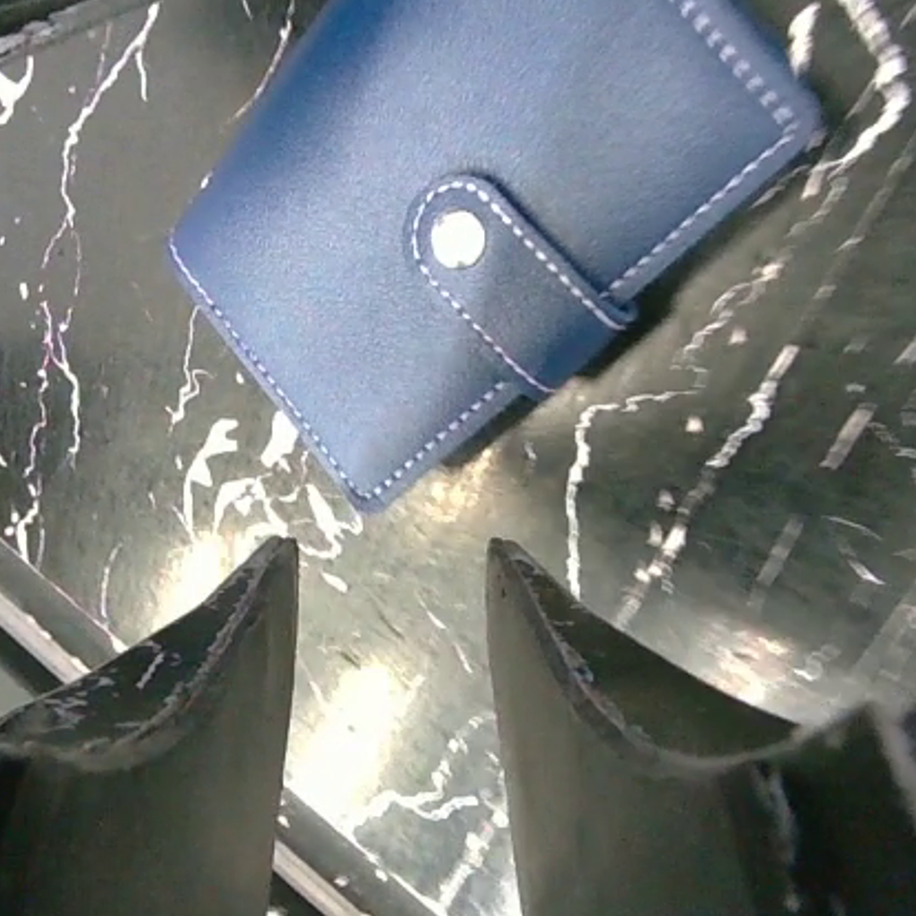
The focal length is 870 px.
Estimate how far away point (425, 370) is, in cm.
15.9
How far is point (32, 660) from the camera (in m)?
0.278
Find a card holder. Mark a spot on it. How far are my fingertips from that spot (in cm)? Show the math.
Where the fingertips would meet: at (394, 565), depth ≈ 14.9 cm
Card holder: at (521, 109), depth ≈ 14.0 cm
Ahead = object depth - fingertip depth = 14.0 - 14.9 = -0.9 cm
Right of the fingertips ≈ 2.1 cm
Down from the fingertips ≈ -7.5 cm
Total distance = √(ahead² + right² + down²) = √((-0.9)² + 2.1² + (-7.5)²) = 7.8 cm
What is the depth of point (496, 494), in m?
0.178
